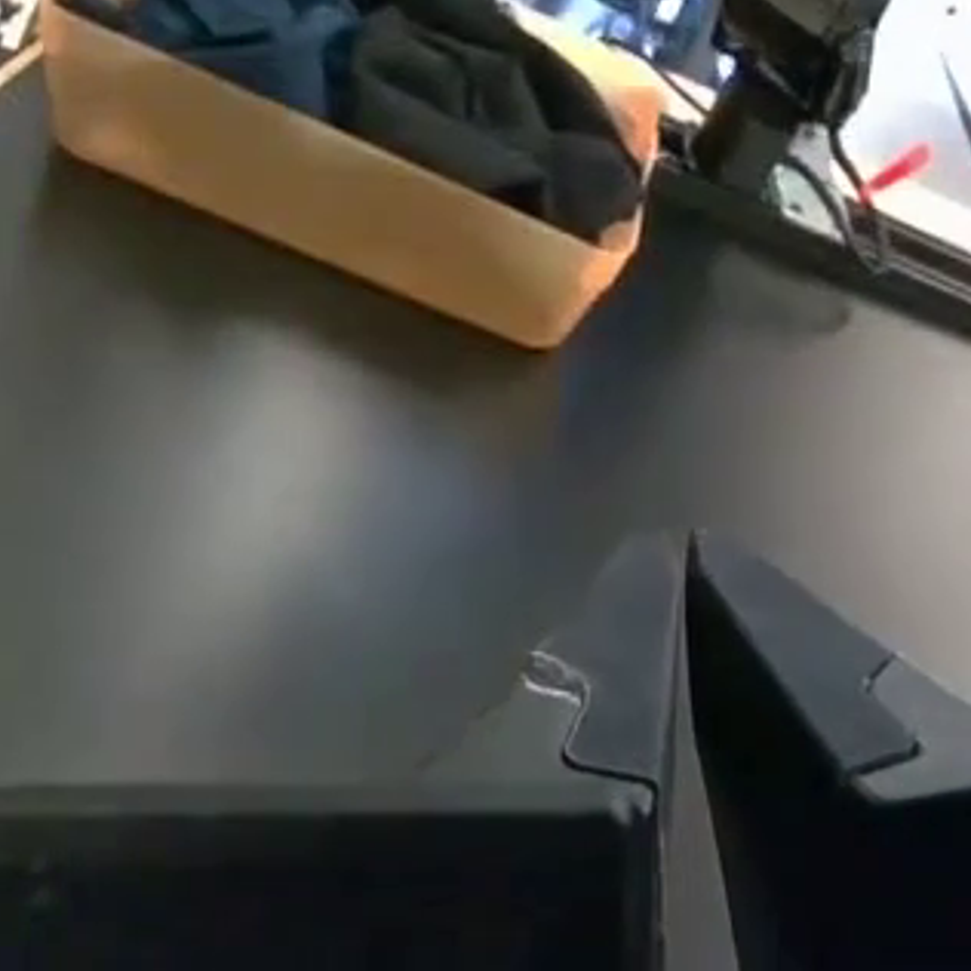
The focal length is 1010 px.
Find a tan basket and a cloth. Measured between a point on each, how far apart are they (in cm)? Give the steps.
Tan basket: at (210, 142), depth ≈ 40.0 cm
Cloth: at (462, 93), depth ≈ 42.8 cm
Difference in the image plane ≈ 10.1 cm
Depth difference = 42.8 - 40.0 = 2.8 cm
Total distance = sqrt(difference in the image plane^2 + depth difference^2) = sqrt(10.1^2 + 2.8^2) = 10.5 cm
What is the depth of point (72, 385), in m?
0.341
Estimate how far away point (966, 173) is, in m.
3.263
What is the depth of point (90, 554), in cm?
30.1
